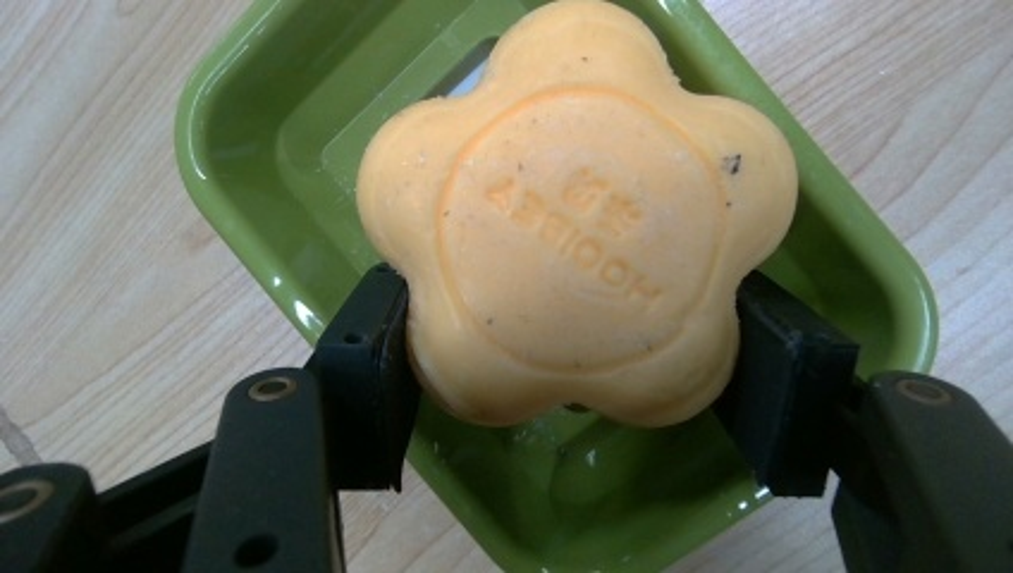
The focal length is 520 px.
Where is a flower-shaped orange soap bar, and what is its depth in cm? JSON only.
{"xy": [579, 192], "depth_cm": 5.9}
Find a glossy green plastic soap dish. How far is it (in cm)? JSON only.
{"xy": [581, 495], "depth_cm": 11.8}
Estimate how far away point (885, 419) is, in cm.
6.0
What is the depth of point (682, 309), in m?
0.06
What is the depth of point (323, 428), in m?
0.06
